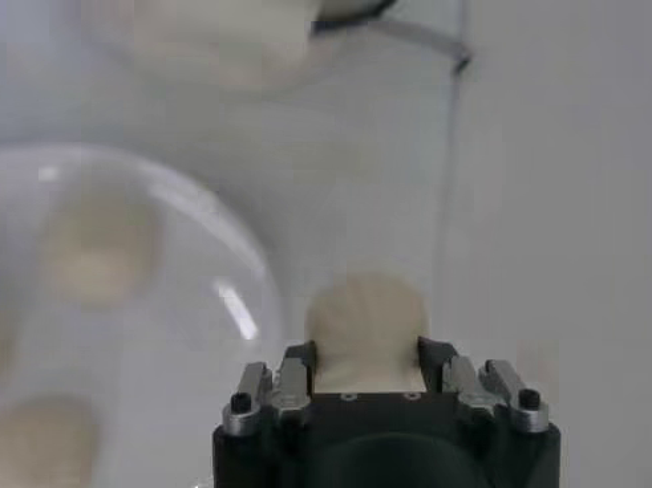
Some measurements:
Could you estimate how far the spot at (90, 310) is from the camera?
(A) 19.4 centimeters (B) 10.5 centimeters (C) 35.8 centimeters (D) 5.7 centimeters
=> (C) 35.8 centimeters
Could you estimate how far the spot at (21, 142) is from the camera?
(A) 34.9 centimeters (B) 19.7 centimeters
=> (A) 34.9 centimeters
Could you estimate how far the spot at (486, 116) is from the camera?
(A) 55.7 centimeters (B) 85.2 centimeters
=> (A) 55.7 centimeters
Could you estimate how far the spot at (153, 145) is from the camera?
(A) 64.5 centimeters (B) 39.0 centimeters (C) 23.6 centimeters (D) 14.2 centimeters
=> (B) 39.0 centimeters
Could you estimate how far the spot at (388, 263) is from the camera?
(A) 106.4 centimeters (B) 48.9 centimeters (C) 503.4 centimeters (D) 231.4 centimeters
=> (B) 48.9 centimeters
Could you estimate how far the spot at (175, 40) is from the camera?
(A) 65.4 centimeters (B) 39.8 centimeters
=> (B) 39.8 centimeters
